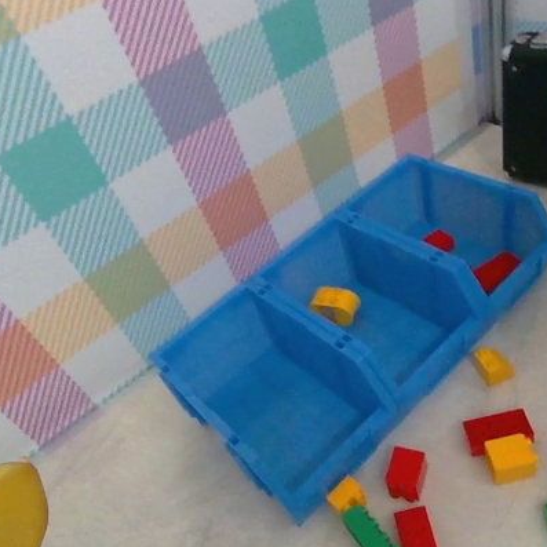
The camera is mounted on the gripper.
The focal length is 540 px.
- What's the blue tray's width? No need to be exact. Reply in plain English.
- Width-wise, the blue tray comes in at 25 cm.
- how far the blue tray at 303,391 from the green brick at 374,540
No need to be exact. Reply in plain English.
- The blue tray at 303,391 and the green brick at 374,540 sit about 21 cm from each other.
